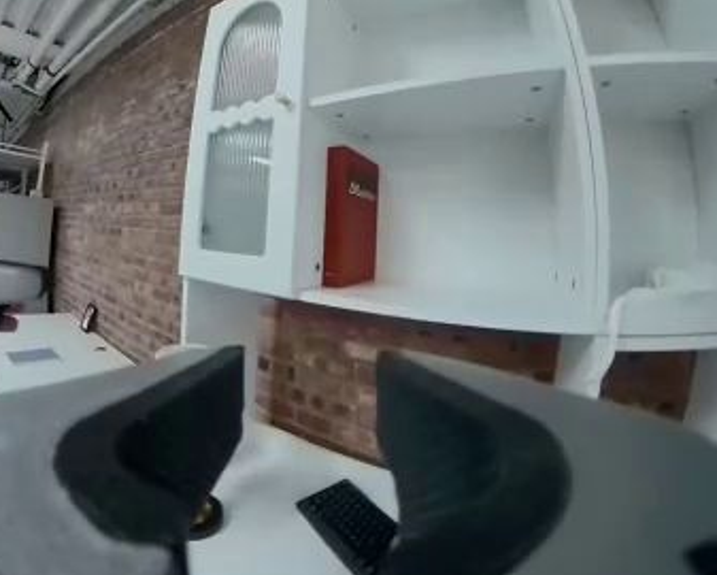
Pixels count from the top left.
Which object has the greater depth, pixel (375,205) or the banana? This photo doesn't show any banana.
Which is farther away in this picture, pixel (311,105) or the red book? Of pixel (311,105) and the red book, the more remote from the camera is the red book.
If I drew a straight line from pixel (160,33) to pixel (56,282), how long would it be? Taking depth into account, pixel (160,33) and pixel (56,282) are 192.3 cm apart.
Depth reading at pixel (439,237)? Along the camera's viewing axis, pixel (439,237) is 64.8 cm out.
Find a glazed cabinet door and give the pixel. (239,154)
